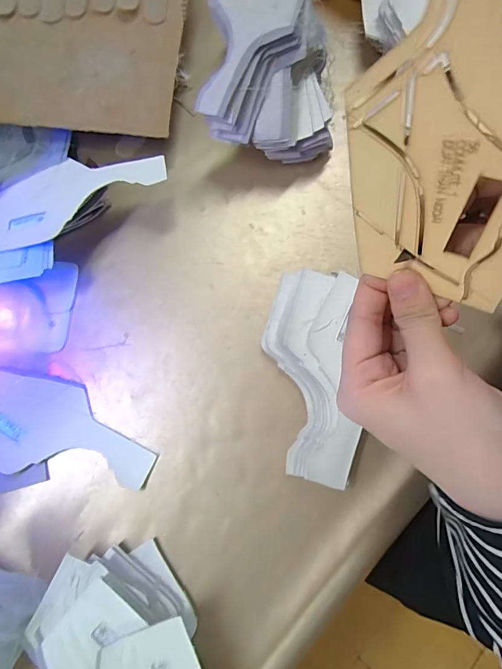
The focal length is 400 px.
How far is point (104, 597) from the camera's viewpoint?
295 mm

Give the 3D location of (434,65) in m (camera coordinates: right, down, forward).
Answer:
(0.063, -0.092, 0.133)

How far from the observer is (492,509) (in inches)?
6.56

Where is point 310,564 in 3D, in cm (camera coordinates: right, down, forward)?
(4.7, 18.3, 32.5)

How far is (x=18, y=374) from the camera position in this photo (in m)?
0.36

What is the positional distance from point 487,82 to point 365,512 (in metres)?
0.30

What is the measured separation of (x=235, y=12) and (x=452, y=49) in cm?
27.8

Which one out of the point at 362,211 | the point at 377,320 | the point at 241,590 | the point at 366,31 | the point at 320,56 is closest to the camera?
the point at 362,211

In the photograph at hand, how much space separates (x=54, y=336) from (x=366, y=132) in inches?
12.48

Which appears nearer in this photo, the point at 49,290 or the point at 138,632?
the point at 138,632

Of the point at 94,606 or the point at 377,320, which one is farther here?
the point at 94,606

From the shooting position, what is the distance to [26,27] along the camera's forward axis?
15.25 inches

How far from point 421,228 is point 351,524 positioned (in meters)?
0.25

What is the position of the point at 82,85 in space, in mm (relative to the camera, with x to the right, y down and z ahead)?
(-162, -240, 381)

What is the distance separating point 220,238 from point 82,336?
0.16m

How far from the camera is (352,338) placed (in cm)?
19.9

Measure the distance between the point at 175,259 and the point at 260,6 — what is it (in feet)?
0.74

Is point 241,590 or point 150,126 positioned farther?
point 150,126

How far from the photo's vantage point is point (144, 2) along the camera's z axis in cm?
38.6

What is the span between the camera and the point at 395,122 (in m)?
0.15

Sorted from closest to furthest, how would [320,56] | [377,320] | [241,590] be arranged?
[377,320] < [241,590] < [320,56]

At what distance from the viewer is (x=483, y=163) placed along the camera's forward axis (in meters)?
0.15

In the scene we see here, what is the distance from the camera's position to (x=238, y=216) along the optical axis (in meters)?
0.39
